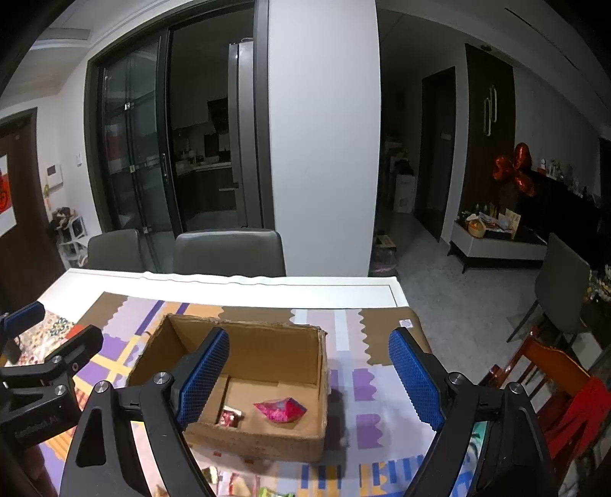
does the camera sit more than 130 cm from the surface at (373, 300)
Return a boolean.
False
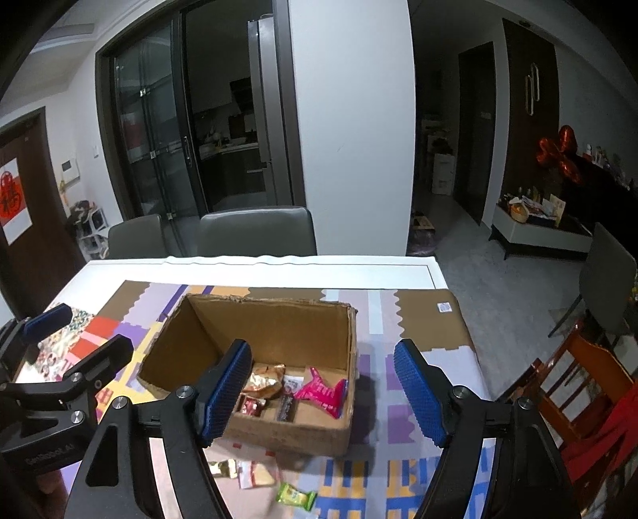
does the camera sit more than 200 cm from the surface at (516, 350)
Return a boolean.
False
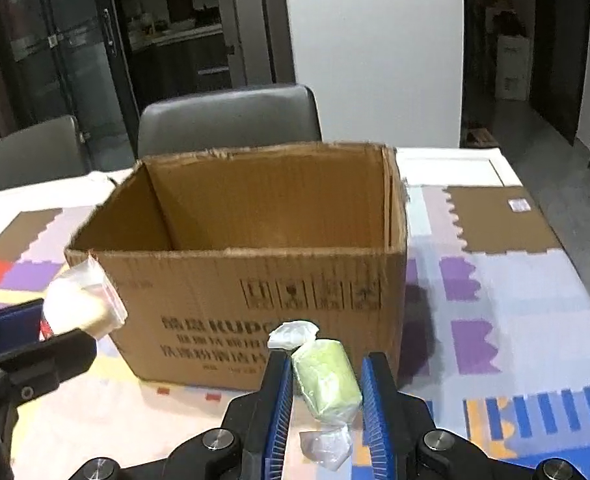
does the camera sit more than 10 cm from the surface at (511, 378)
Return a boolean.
True
